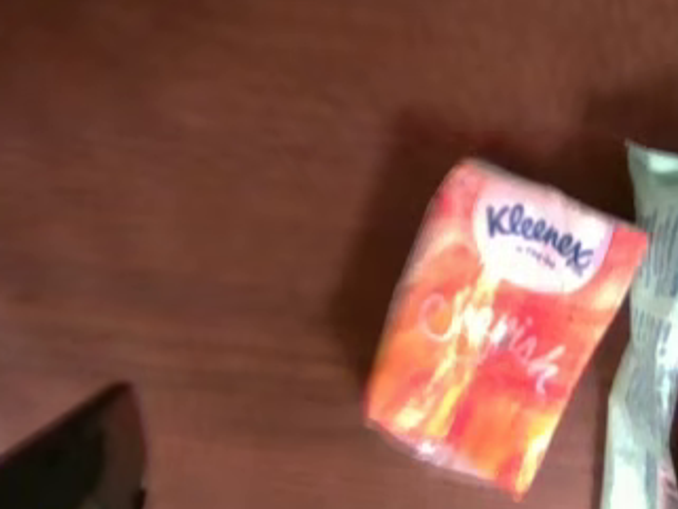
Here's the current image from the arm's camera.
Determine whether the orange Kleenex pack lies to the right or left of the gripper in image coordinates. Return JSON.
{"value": "right"}

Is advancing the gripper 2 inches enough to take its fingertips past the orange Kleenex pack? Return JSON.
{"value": false}

